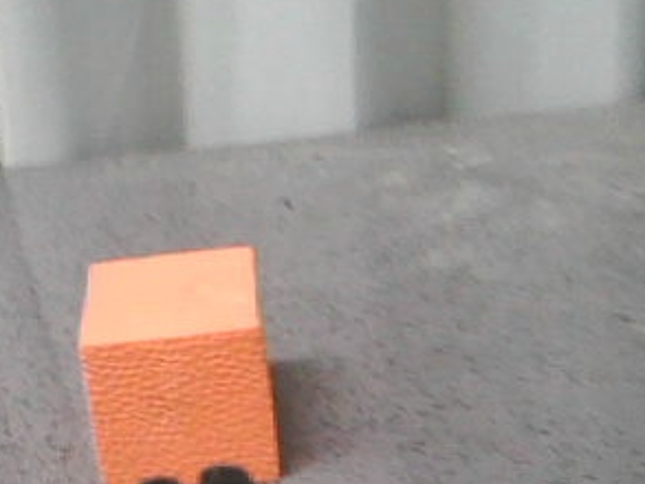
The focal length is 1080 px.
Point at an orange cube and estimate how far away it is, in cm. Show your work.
Position in the image: (175, 328)
Edges: (86, 383), (267, 361)
Span in pixels = √((267 − 86)² + (383 − 361)²) = 182 px
Real span ≈ 5.8 cm
Depth = focal length × real span ÷ span in pixels = 1080 × 5.8 ÷ 182 = 34.4 cm
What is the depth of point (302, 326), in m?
0.46
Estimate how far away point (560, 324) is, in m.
0.43
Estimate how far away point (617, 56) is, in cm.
65.9
